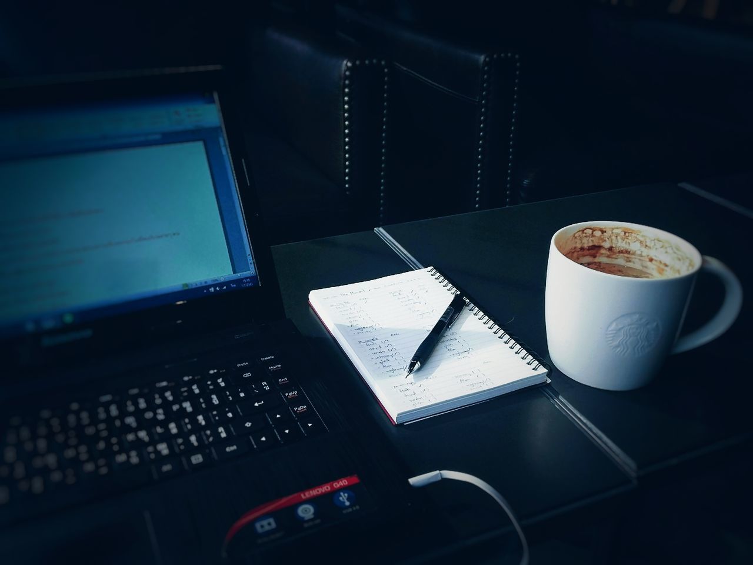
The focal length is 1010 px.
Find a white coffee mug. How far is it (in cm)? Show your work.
Position in the image: (623, 304)
Edge pixels: (546, 318), (736, 277)
Span in the image = √((736 - 546)² + (318 - 277)²) = 194 px
True span ≈ 14.3 cm
Distance from the camera = focal length · true span / span in the image = 1010 · 14.3 / 194 = 74.4 cm
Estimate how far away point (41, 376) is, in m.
0.731
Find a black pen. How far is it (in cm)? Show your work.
Position in the image: (436, 333)
Edge pixels: (405, 377), (462, 296)
Span in the image = √((462 - 405)² + (377 - 296)²) = 99 px
True span ≈ 7.8 cm
Distance from the camera = focal length · true span / span in the image = 1010 · 7.8 / 99 = 79.6 cm
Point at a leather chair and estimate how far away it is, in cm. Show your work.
Position in the image: (316, 132)
Edge pixels: (303, 27), (328, 235)
Span in the image = √((328 - 303)² + (235 - 27)²) = 209 px
True span ≈ 31.4 cm
Distance from the camera = focal length · true span / span in the image = 1010 · 31.4 / 209 = 151.7 cm
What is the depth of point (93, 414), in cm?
68.8
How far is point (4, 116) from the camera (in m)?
0.695
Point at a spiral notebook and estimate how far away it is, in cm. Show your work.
Position in the image: (401, 331)
Edge pixels: (309, 299), (539, 382)
Span in the image = √((539 - 309)² + (382 - 299)²) = 245 px
True span ≈ 19.3 cm
Distance from the camera = focal length · true span / span in the image = 1010 · 19.3 / 245 = 79.6 cm
